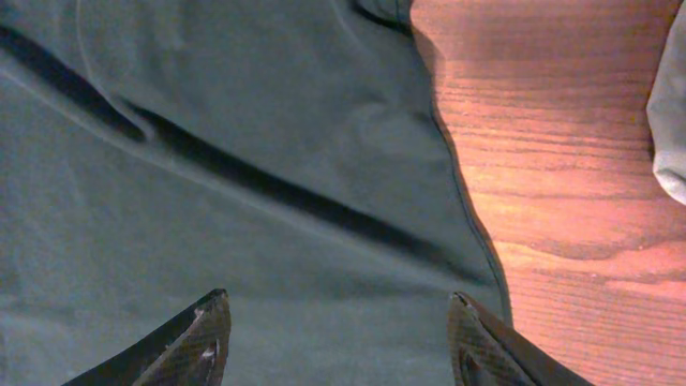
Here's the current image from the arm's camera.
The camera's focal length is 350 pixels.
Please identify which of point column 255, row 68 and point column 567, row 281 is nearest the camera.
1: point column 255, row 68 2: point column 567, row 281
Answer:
2: point column 567, row 281
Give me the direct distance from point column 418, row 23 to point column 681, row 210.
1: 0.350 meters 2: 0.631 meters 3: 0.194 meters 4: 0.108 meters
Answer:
3: 0.194 meters
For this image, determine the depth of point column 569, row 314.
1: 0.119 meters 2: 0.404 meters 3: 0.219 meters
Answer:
3: 0.219 meters
